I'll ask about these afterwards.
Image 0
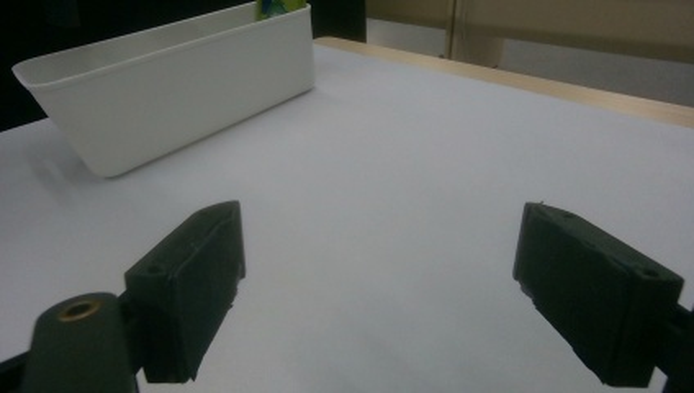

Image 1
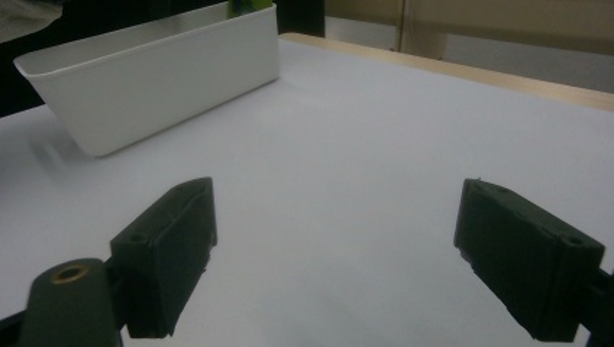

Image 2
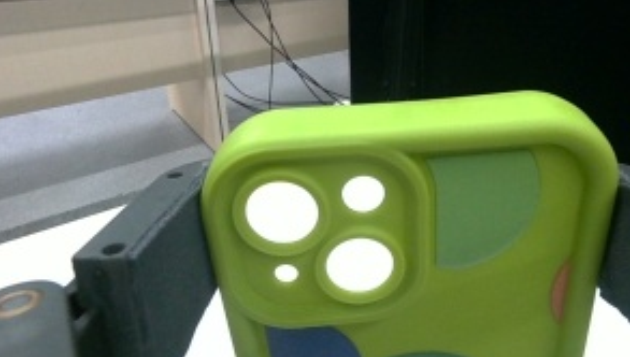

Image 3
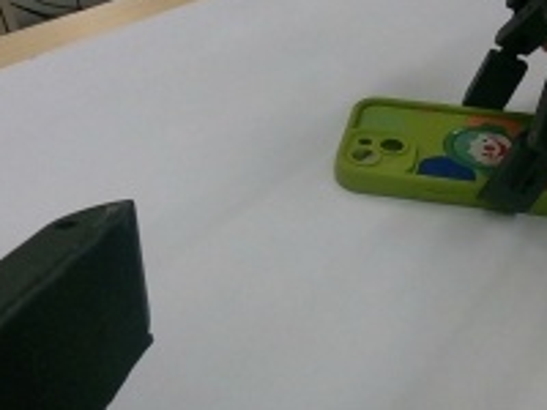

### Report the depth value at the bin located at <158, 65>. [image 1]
About 32.5 cm.

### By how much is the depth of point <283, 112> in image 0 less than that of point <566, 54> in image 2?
64.0 cm.

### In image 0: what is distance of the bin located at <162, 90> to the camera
About 32.1 cm.

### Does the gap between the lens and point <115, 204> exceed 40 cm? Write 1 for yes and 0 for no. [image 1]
0

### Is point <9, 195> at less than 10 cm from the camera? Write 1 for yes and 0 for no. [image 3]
0

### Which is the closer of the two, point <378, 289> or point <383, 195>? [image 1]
Point <378, 289>.

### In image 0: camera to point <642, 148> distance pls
About 28.9 cm.

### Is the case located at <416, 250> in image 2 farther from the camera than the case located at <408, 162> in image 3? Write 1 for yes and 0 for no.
0

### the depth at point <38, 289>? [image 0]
About 23.6 cm.

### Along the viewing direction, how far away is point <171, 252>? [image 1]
About 6.8 cm.

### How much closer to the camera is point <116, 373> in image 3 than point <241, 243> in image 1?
13.5 cm.

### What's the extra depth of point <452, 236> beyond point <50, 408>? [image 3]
About 19.6 cm.

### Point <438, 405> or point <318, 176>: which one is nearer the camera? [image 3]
Point <438, 405>.

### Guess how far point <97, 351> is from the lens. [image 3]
About 8.7 cm.

